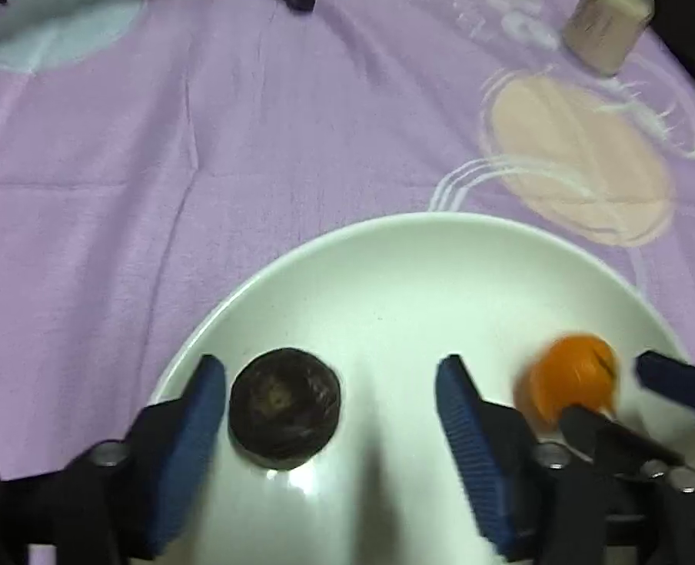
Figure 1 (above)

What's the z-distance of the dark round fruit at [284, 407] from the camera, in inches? 6.1 inches
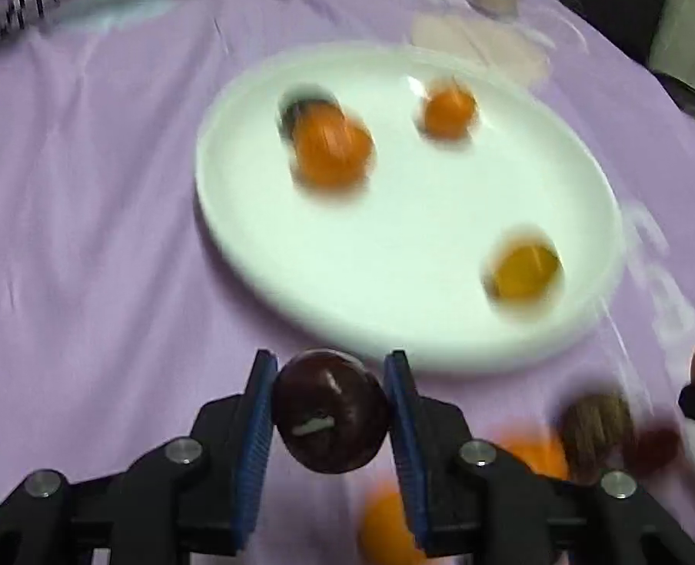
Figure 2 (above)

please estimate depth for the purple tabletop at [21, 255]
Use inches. 8.7 inches
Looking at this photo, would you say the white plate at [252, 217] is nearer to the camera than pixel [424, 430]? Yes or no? no
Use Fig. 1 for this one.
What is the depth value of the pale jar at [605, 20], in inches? 12.3 inches
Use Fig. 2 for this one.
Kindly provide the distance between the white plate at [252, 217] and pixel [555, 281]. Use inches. 6.4 inches
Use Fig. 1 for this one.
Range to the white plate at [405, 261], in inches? 7.8 inches
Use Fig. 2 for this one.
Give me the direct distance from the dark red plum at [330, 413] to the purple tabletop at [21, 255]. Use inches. 8.5 inches
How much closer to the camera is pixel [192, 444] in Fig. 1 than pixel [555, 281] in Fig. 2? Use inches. 5.2 inches
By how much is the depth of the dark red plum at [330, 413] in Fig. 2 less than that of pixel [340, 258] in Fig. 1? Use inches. 3.1 inches
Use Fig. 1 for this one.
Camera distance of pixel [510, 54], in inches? 13.2 inches
